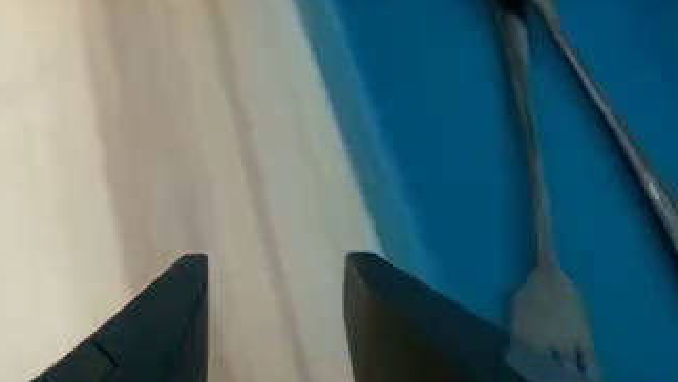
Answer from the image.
Query: Tell me the distance from the viewpoint to the spot at pixel (x=504, y=343).
a: 0.037 m
b: 0.079 m
c: 0.017 m
Result: b
Query: Which one is closer to the lens, the spot at pixel (x=38, y=338) or the spot at pixel (x=578, y=236), in this image?
a: the spot at pixel (x=38, y=338)
b: the spot at pixel (x=578, y=236)
Result: a
Query: What depth would a depth sensor at the camera report for the spot at pixel (x=443, y=276)?
a: 0.122 m
b: 0.236 m
Result: b
Query: What distance separates the spot at pixel (x=28, y=225) from the spot at pixel (x=3, y=196)?
Result: 0.014 m
